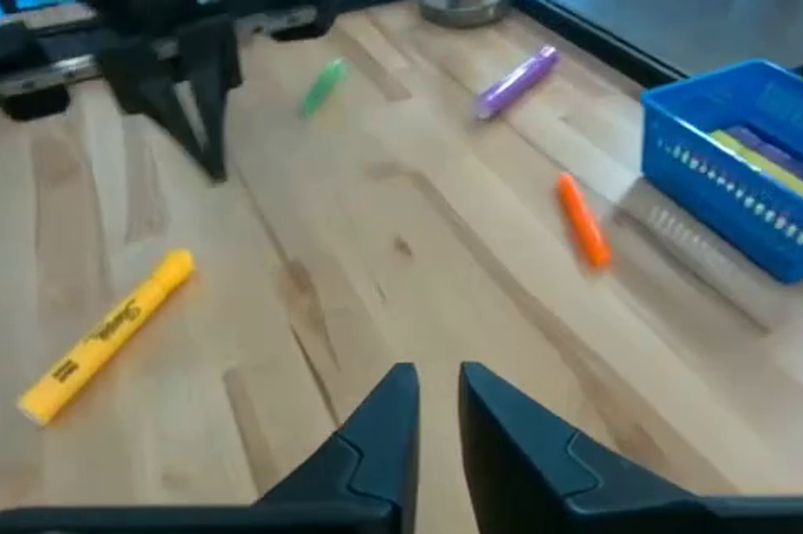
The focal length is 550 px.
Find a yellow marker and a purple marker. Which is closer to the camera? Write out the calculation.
Yellow marker: at (49, 395), depth: about 26.6 cm
Purple marker: at (508, 89), depth: about 45.0 cm
Depths: 26.6 < 45.0
Closer to the camera: yellow marker
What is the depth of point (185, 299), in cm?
32.3
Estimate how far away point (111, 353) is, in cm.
29.0
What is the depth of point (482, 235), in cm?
35.3
